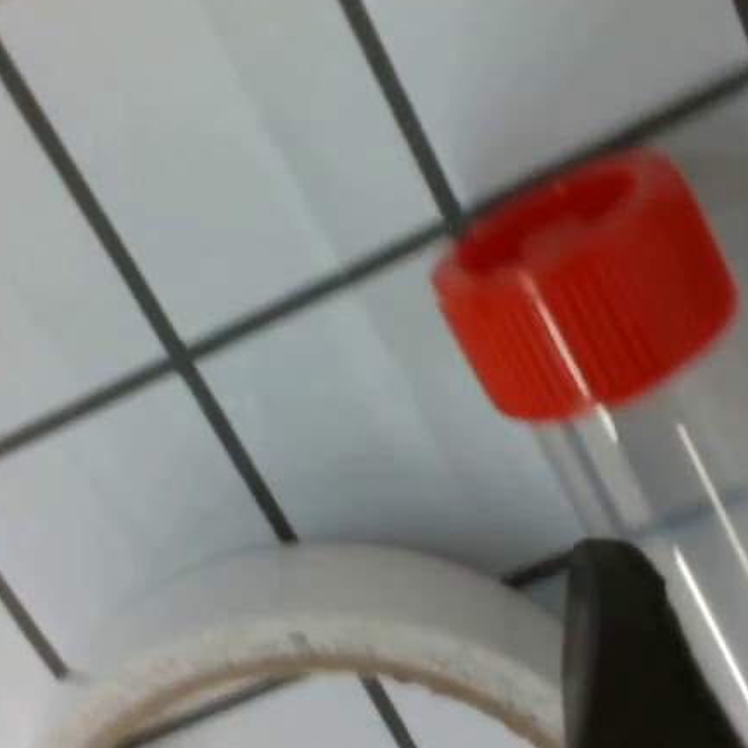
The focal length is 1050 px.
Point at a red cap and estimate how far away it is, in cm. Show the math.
Pixel: (591, 287)
Opposite edges: (463, 351), (708, 229)
Size in the image = sqrt((708 - 463)^2 + (351 - 229)^2) = 274 px
Actual size ≈ 2.9 cm
Distance = focal length * actual size / size in the image = 1050 * 2.9 / 274 = 11.1 cm
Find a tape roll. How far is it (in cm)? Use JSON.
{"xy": [287, 612], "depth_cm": 12.9}
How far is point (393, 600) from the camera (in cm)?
13.2
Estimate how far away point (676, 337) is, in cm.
11.0
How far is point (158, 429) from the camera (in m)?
0.142
